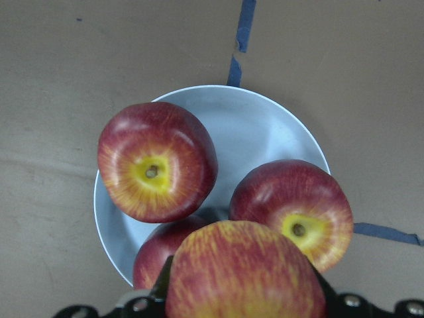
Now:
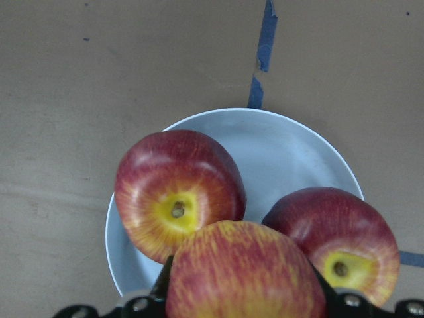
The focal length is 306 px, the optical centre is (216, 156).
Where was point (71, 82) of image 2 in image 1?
[65, 59]
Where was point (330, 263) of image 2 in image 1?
[288, 224]
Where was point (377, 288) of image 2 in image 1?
[330, 247]
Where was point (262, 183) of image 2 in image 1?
[239, 157]
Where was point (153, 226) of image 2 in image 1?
[129, 185]
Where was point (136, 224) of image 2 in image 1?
[114, 183]
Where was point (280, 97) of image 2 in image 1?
[257, 77]
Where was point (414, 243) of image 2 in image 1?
[380, 217]
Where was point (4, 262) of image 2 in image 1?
[4, 223]
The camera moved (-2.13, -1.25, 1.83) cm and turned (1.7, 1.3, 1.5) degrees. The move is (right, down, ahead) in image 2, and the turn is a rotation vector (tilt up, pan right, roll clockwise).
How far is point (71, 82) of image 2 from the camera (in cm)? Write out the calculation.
In image 1: (65, 59)
Lens distortion: small
Corrected for the turn = (65, 59) rotated by (-1.7, -1.3, -1.5) degrees = (55, 72)
Disparity in x = 55 − 71 = -16 px
Pixels from centre = 55 − 216 = -161 px
Depth = (focal length × move right − pixels from centre × move ahead) / disparity = (306 × (-2.13) − (-161) × 1.83) / (-16) = (-651.78 − (-294.63)) / (-16) = -357.15 / (-16) = 22.3 cm
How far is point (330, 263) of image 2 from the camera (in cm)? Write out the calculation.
In image 1: (288, 224)
Lens distortion: small
Corrected for the turn = (288, 224) rotated by (-1.7, -1.3, -1.5) degrees = (283, 231)
Disparity in x = 283 − 330 = -47 px
Pixels from centre = 283 − 216 = 67 px
Depth = (focal length × move right − pixels from centre × move ahead) / disparity = (306 × (-2.13) − 67 × 1.83) / (-47) = (-651.78 − 122.61) / (-47) = -774.39 / (-47) = 16.5 cm
